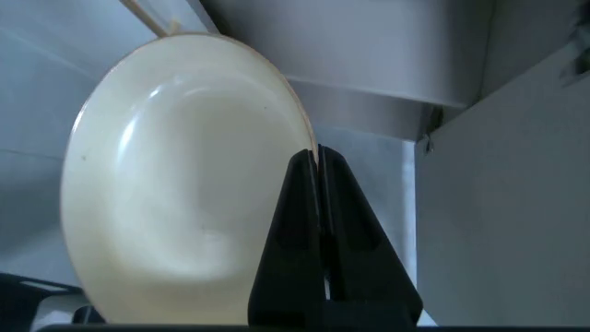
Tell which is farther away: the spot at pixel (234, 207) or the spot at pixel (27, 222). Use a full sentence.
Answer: Of the spot at pixel (234, 207) and the spot at pixel (27, 222), the one sitting further away is the spot at pixel (27, 222).
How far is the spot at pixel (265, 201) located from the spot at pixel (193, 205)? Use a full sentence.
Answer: The 3D distance between the spot at pixel (265, 201) and the spot at pixel (193, 205) comes to 4.7 centimeters.
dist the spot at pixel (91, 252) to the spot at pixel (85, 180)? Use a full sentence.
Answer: Going straight from the spot at pixel (91, 252) to the spot at pixel (85, 180) covers 4.1 centimeters.
